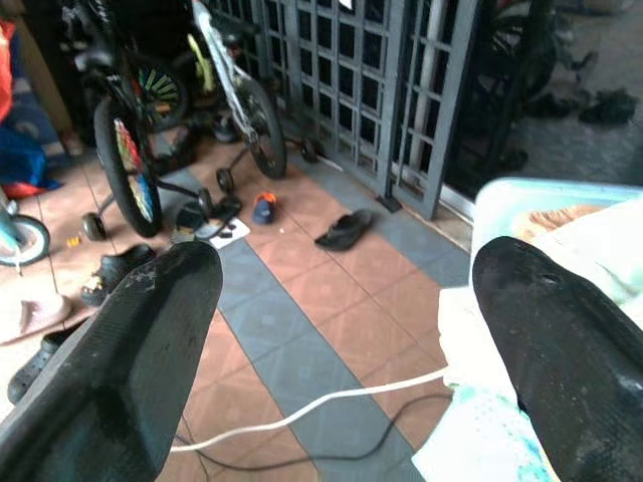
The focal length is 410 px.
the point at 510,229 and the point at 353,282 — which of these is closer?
the point at 510,229

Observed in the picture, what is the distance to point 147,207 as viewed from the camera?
4.329 feet

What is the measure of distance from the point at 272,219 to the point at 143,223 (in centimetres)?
40.6

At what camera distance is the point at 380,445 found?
86.9cm

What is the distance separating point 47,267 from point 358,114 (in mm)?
1129

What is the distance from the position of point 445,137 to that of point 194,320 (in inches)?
46.23

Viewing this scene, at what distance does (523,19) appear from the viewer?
1.02 meters

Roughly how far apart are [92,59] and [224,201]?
0.58 meters

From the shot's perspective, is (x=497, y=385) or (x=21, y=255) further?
(x=21, y=255)

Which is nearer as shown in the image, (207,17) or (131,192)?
(131,192)

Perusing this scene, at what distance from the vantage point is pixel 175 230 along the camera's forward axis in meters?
1.34

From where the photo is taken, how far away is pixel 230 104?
155.6 centimetres

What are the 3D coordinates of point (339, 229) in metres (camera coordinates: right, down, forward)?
(0.040, -0.037, 1.290)

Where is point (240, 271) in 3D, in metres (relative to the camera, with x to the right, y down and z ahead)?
(-0.258, 0.092, 1.226)

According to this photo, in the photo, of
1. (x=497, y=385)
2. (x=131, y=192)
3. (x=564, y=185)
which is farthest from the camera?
(x=131, y=192)

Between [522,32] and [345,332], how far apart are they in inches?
35.57

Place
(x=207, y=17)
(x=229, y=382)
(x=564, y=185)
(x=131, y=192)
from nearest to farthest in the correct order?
(x=564, y=185)
(x=229, y=382)
(x=131, y=192)
(x=207, y=17)

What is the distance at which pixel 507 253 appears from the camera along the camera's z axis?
0.09m

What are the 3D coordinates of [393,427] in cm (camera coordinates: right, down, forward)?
(14.8, 41.1, 89.5)

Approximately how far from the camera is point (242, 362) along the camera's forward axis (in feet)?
3.34

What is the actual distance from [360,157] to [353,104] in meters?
0.19

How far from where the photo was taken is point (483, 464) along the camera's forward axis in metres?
0.31

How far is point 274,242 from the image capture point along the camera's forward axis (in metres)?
1.31
